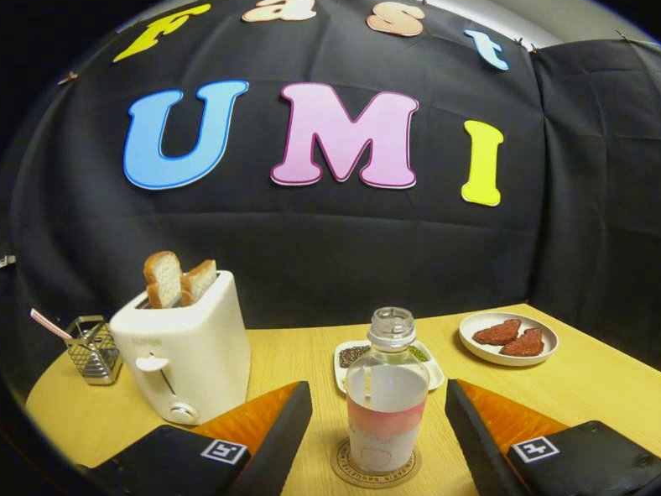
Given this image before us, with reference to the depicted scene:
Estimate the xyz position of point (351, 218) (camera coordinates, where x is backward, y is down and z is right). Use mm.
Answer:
(-618, -76, 45)

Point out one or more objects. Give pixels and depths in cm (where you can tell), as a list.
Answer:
- round coaster (346, 472): 17.4 cm
- small dish (432, 371)
- plate (508, 351): 36.0 cm
- bottle (387, 393): 14.1 cm
- toaster (184, 351): 20.8 cm

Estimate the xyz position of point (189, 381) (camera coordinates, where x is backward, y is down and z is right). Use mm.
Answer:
(-212, 139, -145)

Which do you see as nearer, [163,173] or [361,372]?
[361,372]

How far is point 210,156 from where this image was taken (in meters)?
0.53

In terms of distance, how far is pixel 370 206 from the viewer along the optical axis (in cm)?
62.6

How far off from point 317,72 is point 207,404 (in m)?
0.77

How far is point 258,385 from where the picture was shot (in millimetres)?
336

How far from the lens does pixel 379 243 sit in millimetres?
643

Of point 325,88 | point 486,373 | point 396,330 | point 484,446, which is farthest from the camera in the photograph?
point 325,88

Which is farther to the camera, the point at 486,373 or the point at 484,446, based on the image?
the point at 486,373

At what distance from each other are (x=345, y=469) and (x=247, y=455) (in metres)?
0.20

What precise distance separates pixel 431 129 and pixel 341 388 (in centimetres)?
71.9

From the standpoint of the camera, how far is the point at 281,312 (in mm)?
604

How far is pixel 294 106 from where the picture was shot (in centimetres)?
55.6

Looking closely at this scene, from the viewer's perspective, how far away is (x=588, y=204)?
0.65 m

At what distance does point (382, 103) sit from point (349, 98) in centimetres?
8.6

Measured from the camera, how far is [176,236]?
52.8cm
